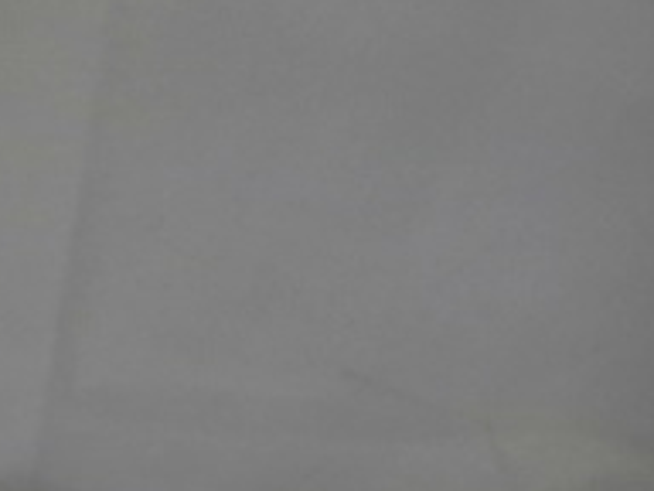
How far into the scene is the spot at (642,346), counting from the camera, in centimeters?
56.2 centimeters
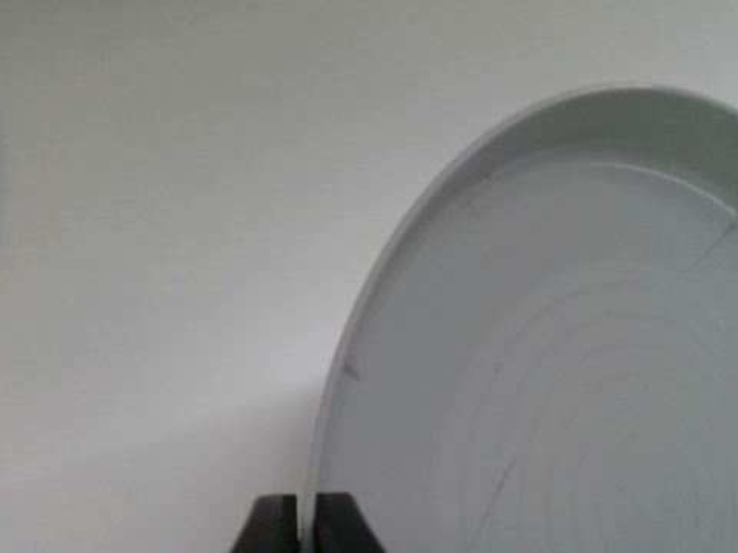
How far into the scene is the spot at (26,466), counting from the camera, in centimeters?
25.0 centimeters
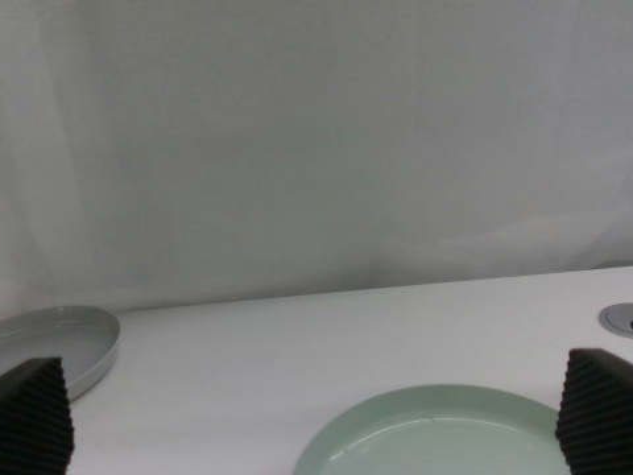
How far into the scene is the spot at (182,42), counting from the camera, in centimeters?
54.5 centimeters
